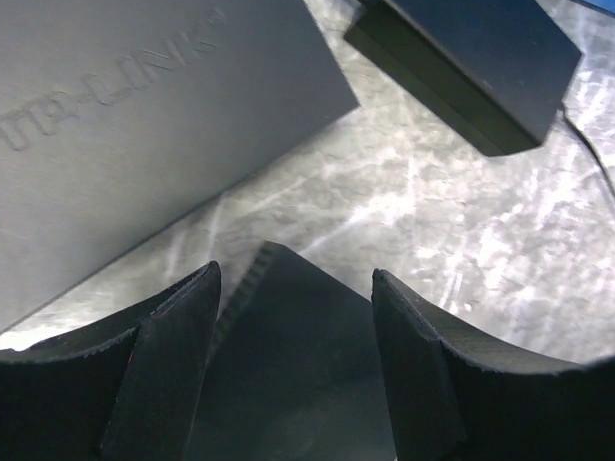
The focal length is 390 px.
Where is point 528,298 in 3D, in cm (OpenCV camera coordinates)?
(13.4, 4.1, 23.4)

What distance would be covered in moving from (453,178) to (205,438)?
170 mm

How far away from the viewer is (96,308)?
0.151 metres

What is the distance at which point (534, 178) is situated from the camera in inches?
9.14

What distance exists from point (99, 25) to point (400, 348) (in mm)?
138

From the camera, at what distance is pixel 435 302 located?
0.209 metres

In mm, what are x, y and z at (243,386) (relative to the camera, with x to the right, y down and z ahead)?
(-24, 59, 149)

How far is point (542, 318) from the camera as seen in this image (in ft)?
0.783

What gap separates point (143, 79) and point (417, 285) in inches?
6.16

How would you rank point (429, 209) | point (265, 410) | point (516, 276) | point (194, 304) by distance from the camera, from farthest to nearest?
point (516, 276), point (429, 209), point (265, 410), point (194, 304)

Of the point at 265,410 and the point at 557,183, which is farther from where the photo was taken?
the point at 557,183

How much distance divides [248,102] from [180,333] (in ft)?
0.281

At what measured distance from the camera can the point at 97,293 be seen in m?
0.151

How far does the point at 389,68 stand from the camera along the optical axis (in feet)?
0.613

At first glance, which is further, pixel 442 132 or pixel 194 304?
pixel 442 132

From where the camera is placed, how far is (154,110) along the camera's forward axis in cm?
13.4

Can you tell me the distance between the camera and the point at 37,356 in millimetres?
62

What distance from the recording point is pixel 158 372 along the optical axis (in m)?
0.092

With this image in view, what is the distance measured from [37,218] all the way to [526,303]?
0.249 meters

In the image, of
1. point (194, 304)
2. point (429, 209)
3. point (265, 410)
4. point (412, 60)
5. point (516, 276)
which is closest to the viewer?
point (194, 304)

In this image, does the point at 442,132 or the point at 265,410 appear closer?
the point at 265,410

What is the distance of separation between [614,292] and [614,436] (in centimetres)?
29.0

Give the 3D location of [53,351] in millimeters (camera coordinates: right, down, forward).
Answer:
(-45, 21, 69)
